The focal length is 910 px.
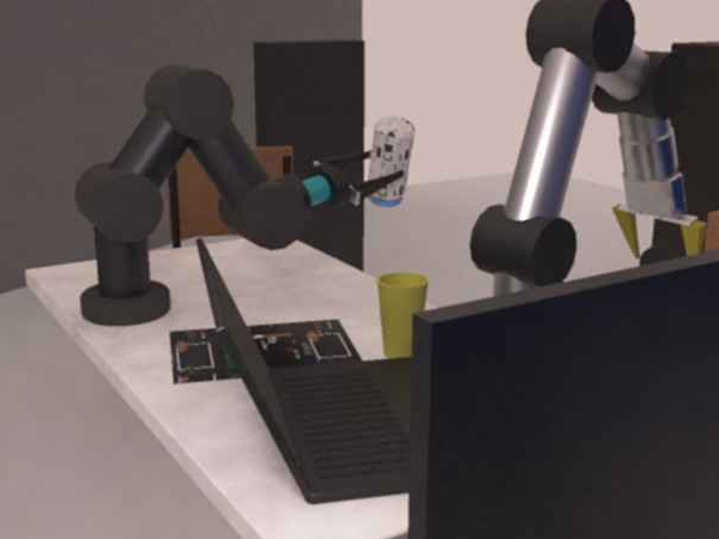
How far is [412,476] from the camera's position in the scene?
0.577m

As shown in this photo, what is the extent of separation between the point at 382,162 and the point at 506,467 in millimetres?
1024

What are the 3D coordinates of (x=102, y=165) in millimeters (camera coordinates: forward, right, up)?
(1381, -388, 156)

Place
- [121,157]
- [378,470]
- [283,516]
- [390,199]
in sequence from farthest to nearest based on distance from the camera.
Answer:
[390,199] → [121,157] → [378,470] → [283,516]

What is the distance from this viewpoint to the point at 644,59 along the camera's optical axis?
1150 mm

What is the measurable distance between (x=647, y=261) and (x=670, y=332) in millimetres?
742

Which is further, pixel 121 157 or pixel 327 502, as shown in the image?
pixel 121 157

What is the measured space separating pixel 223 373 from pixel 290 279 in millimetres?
435

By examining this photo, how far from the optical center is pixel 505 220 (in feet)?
3.548

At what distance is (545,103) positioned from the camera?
106.7cm

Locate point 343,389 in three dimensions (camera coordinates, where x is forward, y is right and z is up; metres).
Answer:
(1.123, -0.020, -0.148)

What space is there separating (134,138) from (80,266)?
0.403 metres

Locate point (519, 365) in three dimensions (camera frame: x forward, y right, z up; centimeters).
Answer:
(58.0, 10.2, -6.1)

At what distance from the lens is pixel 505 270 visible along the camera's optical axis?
1083mm

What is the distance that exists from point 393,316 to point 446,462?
65.7cm

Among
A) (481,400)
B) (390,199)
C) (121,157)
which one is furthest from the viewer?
(390,199)

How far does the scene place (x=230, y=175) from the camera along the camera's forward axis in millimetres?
1391

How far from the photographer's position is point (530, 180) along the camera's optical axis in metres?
1.069

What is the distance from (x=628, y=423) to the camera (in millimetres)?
653

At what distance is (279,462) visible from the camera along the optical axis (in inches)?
38.35

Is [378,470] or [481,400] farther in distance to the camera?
[378,470]

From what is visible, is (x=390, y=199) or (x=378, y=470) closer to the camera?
(x=378, y=470)

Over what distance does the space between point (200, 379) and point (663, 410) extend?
66.1cm
